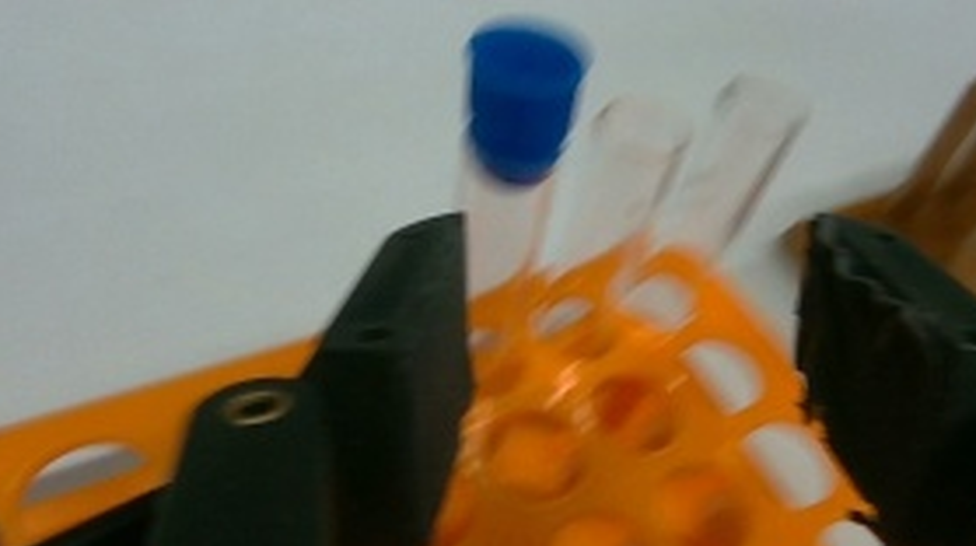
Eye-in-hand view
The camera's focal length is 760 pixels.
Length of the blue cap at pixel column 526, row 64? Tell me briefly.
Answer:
2.2 centimetres.
